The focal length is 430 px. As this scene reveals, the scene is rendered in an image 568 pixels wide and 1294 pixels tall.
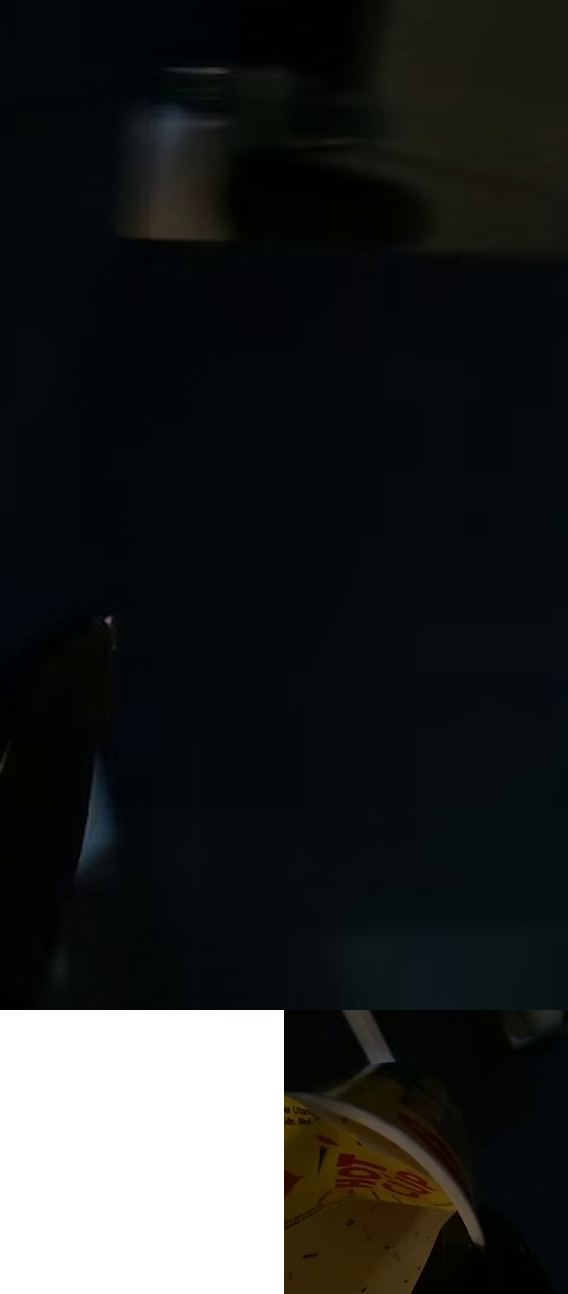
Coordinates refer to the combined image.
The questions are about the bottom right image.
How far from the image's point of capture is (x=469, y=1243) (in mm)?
80

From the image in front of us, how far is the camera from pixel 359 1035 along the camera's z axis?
1.710 ft

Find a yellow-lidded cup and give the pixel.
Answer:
[289,1250]

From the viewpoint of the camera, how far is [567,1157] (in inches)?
21.57

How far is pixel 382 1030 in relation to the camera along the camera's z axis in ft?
1.69

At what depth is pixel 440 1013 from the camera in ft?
1.63

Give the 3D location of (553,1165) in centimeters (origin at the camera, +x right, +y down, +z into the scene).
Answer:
(16.8, 1.7, 55.4)

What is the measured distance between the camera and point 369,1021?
0.51 metres

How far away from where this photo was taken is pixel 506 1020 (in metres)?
0.49

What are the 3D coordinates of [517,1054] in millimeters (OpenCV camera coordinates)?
(108, -113, 502)

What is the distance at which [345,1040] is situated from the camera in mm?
527
